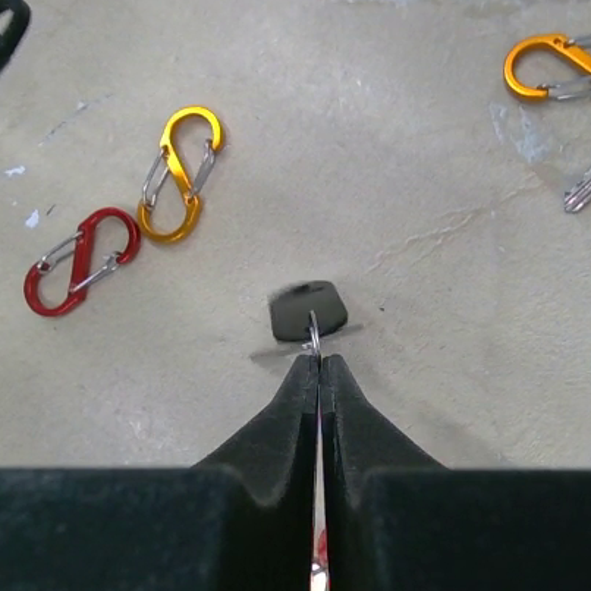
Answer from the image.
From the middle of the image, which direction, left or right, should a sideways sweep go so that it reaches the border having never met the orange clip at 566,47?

left

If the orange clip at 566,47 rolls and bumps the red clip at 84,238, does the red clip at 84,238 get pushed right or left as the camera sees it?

left

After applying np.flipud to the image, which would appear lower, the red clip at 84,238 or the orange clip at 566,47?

the orange clip

